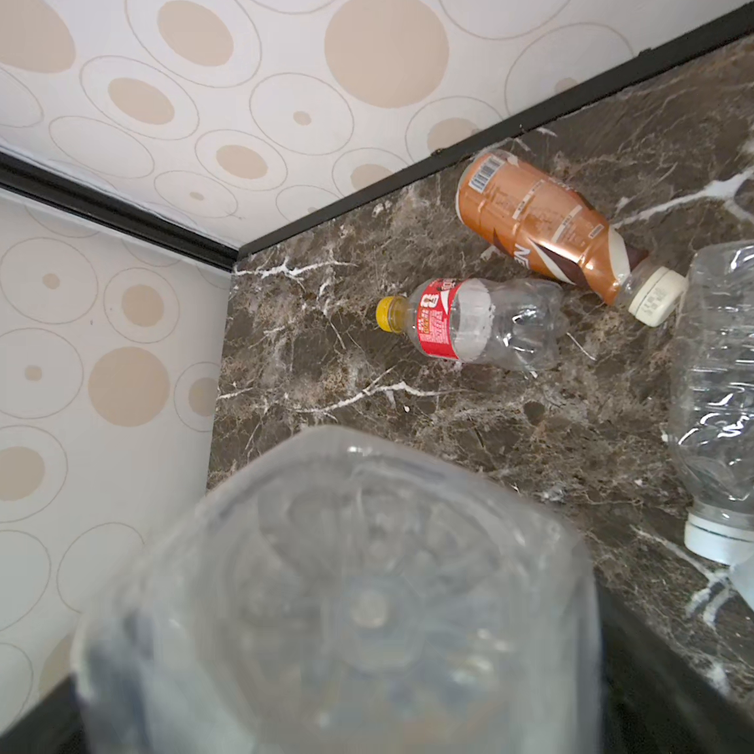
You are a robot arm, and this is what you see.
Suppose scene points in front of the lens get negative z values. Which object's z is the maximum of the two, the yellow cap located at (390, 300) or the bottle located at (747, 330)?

The bottle

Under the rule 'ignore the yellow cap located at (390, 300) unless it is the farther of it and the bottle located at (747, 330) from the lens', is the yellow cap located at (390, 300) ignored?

No

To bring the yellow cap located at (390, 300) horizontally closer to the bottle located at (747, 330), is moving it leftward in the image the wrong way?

Yes

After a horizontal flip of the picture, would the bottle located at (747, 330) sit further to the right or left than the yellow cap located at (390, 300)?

Left

